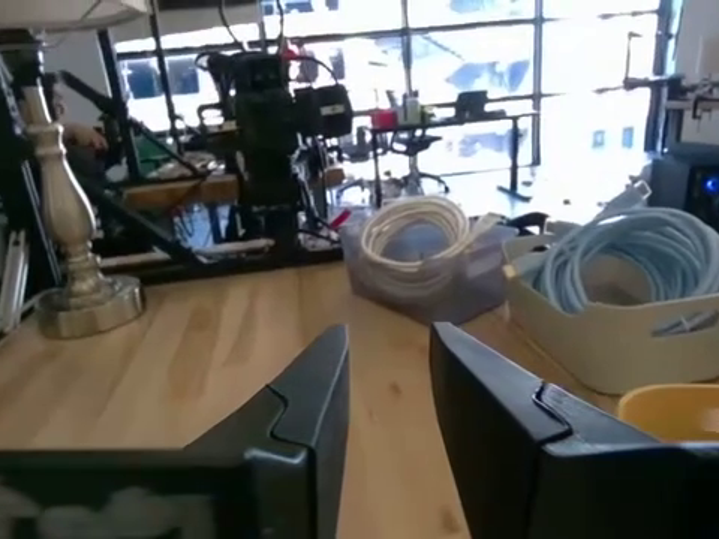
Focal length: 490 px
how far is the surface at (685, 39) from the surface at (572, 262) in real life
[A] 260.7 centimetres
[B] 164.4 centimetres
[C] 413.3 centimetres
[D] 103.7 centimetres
C
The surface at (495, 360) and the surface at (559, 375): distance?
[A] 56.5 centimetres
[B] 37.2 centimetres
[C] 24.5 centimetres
B
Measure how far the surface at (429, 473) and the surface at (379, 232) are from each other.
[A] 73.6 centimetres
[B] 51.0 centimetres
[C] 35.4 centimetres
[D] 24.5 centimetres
C
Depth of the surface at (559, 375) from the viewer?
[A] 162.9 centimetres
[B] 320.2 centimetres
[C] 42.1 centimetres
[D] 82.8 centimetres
C
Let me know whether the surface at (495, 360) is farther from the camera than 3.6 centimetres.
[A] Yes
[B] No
A
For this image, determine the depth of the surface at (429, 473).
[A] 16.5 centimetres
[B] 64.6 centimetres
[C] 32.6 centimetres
C
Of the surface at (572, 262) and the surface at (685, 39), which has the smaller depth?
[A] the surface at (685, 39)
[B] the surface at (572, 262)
B
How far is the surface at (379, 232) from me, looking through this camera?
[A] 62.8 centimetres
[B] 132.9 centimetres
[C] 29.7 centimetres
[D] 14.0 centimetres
A
